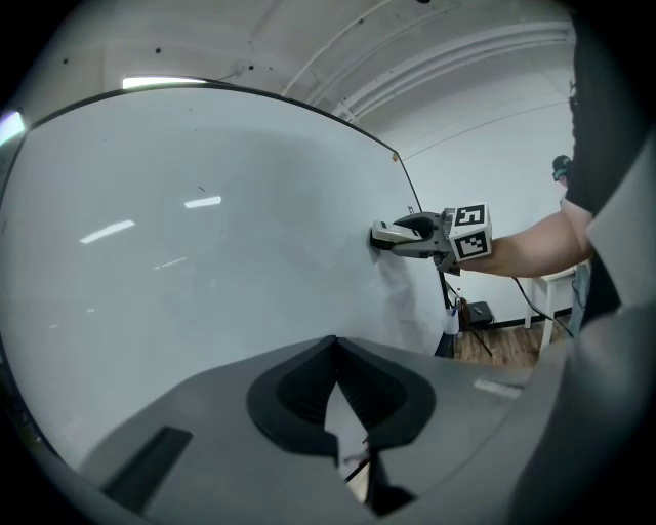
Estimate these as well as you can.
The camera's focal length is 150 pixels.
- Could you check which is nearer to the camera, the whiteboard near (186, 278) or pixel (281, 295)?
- The whiteboard near (186, 278)
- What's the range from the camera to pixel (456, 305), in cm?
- Roughly 121.6 cm
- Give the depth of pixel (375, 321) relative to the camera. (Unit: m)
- Roughly 0.303 m
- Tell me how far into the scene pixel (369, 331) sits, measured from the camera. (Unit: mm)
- Roughly 285 mm
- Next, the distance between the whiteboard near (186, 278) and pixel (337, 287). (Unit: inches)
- Roughly 8.4 in
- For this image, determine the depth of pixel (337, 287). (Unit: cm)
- Roughly 25.8 cm
